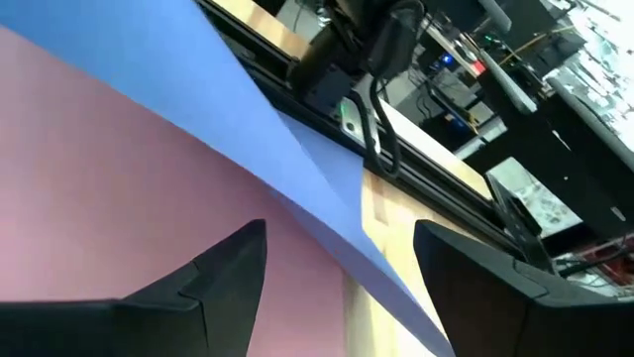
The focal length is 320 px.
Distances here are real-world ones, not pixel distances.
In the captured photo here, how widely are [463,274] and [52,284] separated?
0.15 m

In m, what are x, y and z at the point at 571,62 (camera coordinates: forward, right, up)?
(3.423, 2.753, 1.243)

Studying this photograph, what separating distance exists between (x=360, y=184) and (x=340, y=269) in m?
0.10

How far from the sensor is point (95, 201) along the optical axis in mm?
153

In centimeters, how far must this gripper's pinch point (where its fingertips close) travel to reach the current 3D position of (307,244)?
12.0

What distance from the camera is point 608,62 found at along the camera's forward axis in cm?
326.0

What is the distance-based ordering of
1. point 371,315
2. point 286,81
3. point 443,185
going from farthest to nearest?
point 443,185 > point 286,81 > point 371,315

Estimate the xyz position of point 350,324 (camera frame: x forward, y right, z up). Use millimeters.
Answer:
(208, 23, -95)

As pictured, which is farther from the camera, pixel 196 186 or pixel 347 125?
pixel 347 125

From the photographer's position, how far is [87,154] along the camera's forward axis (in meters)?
0.16

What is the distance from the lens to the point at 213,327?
0.06 metres

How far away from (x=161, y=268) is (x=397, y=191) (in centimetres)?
25.8

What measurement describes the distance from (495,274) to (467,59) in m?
2.31

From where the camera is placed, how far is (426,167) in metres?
0.41

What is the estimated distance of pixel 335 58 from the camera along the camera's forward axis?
269mm

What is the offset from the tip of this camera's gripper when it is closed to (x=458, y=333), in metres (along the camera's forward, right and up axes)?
(-0.028, 0.026, -0.021)

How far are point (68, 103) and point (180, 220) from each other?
8.7 centimetres

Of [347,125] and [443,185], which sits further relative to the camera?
[443,185]

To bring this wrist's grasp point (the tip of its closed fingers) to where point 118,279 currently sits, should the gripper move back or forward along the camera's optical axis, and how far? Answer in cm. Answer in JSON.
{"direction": "forward", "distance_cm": 3.2}

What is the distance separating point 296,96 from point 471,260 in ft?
0.80

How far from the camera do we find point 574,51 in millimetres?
3387

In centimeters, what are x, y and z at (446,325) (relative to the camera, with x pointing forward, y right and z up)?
(8.6, 3.5, -4.0)

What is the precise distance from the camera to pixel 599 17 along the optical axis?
328.0 centimetres

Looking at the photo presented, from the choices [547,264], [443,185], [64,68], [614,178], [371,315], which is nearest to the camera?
[64,68]

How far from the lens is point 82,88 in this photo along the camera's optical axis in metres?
0.18

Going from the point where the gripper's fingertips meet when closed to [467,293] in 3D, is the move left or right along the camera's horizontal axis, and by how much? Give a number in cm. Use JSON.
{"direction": "right", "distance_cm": 2.6}

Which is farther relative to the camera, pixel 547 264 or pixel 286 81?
pixel 547 264
